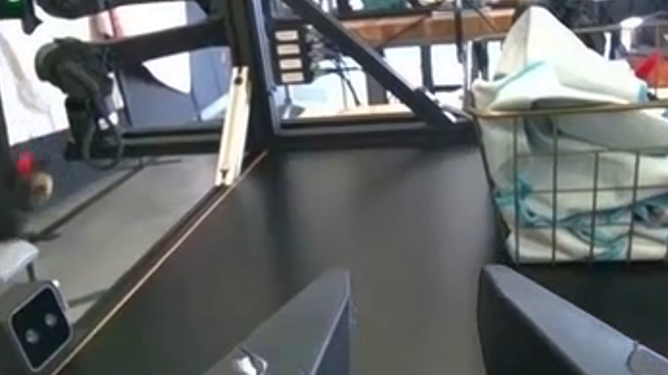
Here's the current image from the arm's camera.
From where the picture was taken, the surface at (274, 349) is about 7.4 cm away.
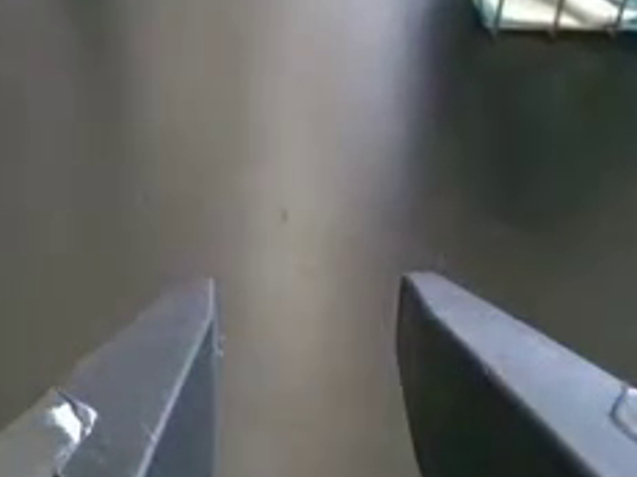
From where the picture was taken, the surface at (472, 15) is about 41.4 cm away.
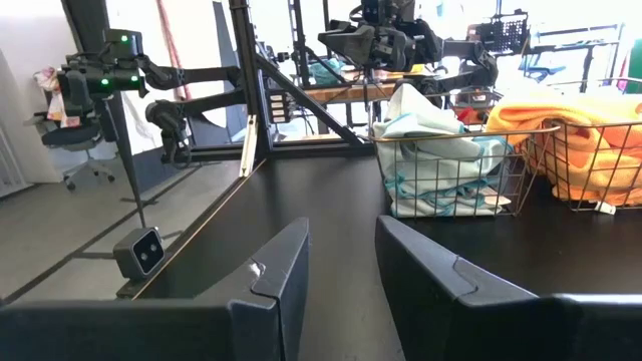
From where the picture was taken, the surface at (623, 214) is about 39.9 cm away.
